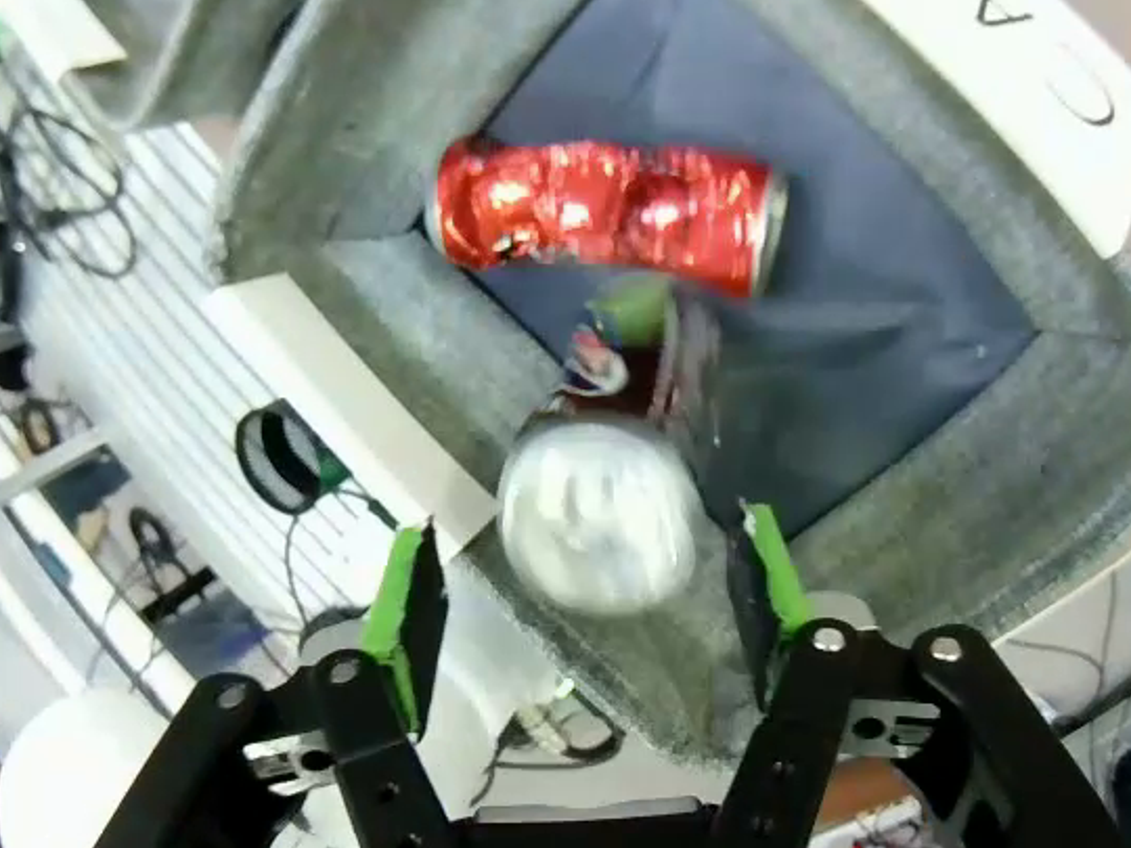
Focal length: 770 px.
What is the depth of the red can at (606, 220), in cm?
27.0
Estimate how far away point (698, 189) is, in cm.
24.4
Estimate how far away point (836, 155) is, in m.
0.259
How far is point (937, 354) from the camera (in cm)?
26.7
